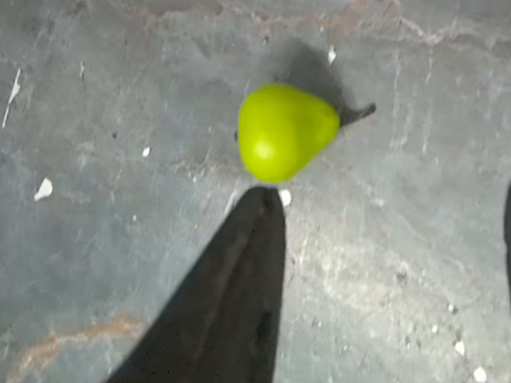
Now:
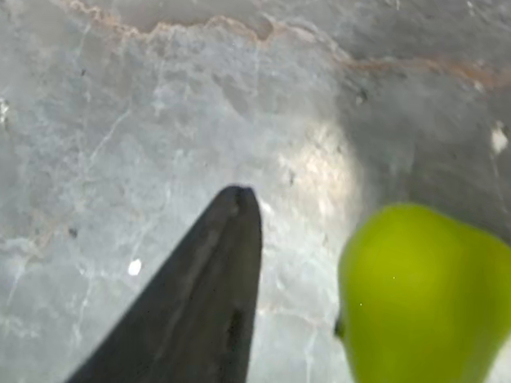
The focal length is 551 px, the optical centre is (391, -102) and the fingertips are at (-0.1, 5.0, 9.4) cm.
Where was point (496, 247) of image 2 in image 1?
[322, 104]
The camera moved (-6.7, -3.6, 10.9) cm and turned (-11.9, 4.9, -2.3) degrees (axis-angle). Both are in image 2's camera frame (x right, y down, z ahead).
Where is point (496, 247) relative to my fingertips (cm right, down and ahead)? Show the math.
Match in image 1: (322, 104)
Lens distortion: small
Corrected for the turn = (322, 104) rotated by (11.9, -4.9, 2.3) degrees = (273, -20)
Parallax in y = -20 - 247 = -267 px
Pixels from centre = -20 - (-102) = 82 px
Depth = (focal length × move down - pixels from centre × move ahead) / parallax = (551 × (-3.6) - 82 × 10.9) / (-267) = (-1983.6 - 893.8) / (-267) = -2877.4 / (-267) = 10.8 cm
Right of the camera ≈ 2.1 cm
Down from the camera ≈ 6.5 cm
From the fingertips = (right, down, depth) - fingertips = (2.1, 6.5, 10.8) - (-0.1, 5.0, 9.4) = (2.2, 1.5, 1.4) cm
Is that point where the fingertips would close? maybe
